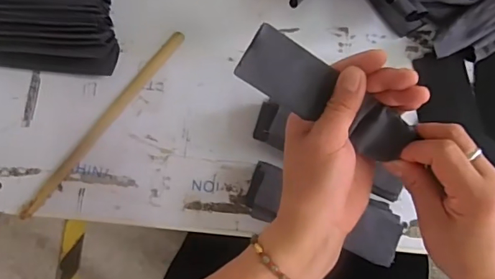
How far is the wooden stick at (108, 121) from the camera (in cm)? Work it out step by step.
Endpoints: (181, 33), (22, 218)
Actual size ≈ 28.0 cm
Size in the image = sqrt((181 - 22)^2 + (218 - 33)^2) = 244 px
Focal length ≈ 460 px
Distance from the camera = focal length * actual size / size in the image = 460 * 28.0 / 244 = 52.8 cm
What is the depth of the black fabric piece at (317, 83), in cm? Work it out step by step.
Endpoints: (247, 47), (402, 151)
Actual size ≈ 13.7 cm
Size in the image = sqrt((402 - 247)^2 + (151 - 47)^2) = 187 px
Distance from the camera = focal length * actual size / size in the image = 460 * 13.7 / 187 = 33.7 cm
